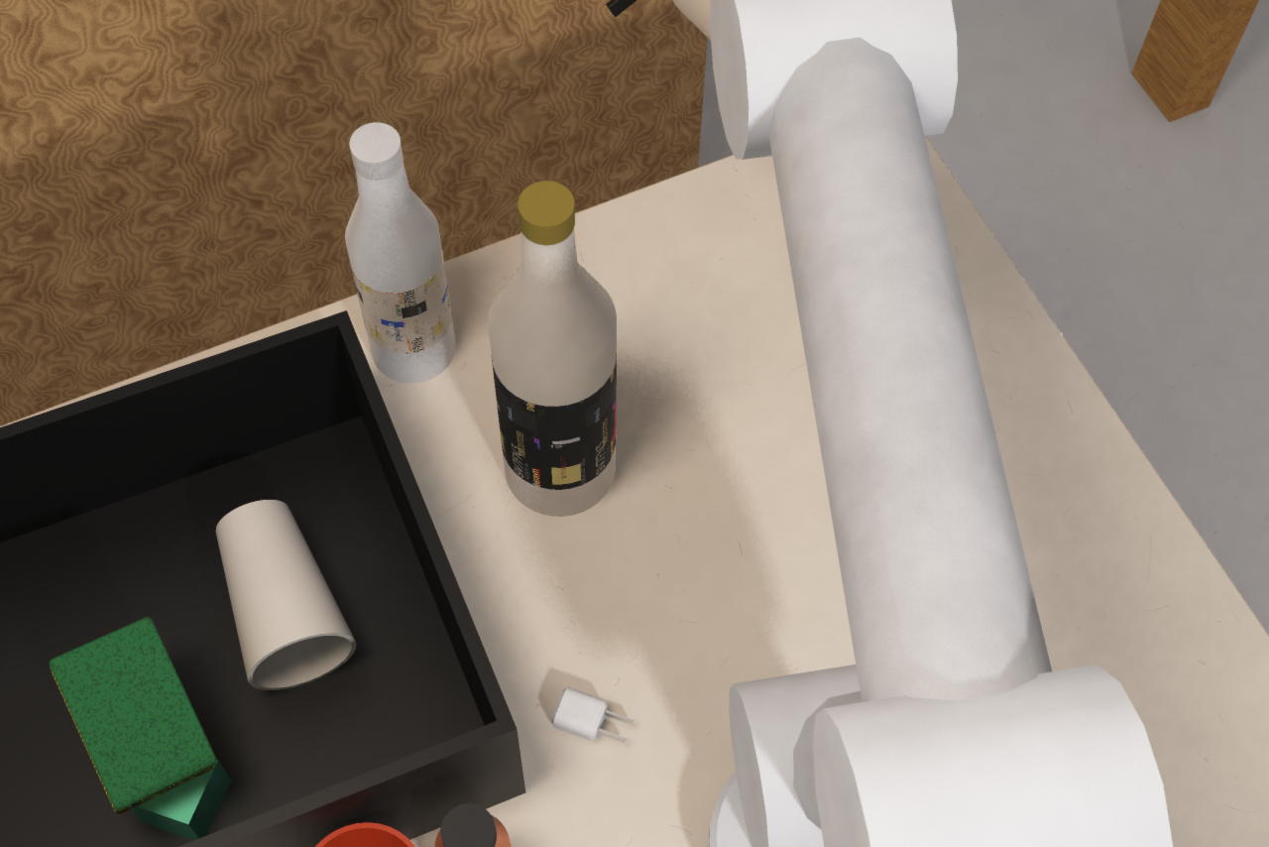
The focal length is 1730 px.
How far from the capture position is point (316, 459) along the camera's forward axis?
1.177 metres

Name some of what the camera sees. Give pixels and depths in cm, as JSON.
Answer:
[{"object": "charger", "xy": [584, 715], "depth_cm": 107.5}, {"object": "cup", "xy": [280, 599], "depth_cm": 105.5}]

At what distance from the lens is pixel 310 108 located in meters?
1.556

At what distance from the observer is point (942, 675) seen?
2.106 ft

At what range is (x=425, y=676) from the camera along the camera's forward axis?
110.2cm

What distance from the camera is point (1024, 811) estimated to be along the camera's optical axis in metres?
0.599

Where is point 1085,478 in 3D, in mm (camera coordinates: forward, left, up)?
(1181, -308, -38)

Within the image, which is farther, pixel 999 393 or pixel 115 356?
pixel 115 356

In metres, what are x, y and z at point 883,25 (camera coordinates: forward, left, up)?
(0.846, -0.122, 0.195)

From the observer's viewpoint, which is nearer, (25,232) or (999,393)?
(999,393)

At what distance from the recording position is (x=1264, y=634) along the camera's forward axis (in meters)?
1.127

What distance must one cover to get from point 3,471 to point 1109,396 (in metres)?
1.288

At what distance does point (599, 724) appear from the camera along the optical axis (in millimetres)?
1077

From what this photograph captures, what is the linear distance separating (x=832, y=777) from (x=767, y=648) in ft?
1.543

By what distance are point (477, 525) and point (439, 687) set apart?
0.118 metres

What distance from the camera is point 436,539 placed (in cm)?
102.0

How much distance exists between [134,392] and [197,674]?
0.608 feet

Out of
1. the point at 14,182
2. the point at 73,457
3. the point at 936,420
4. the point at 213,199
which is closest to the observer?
the point at 936,420
